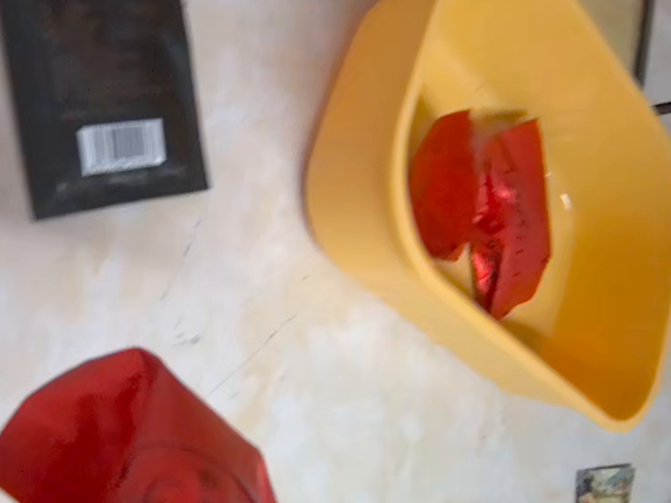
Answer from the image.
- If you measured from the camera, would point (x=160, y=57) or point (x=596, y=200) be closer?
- point (x=160, y=57)
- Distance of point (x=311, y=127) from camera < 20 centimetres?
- no
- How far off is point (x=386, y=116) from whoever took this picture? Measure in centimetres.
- 25.2 centimetres
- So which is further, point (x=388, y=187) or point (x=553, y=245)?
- point (x=553, y=245)
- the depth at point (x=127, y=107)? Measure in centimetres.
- 22.1 centimetres
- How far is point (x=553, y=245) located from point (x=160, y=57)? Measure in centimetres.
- 30.6 centimetres
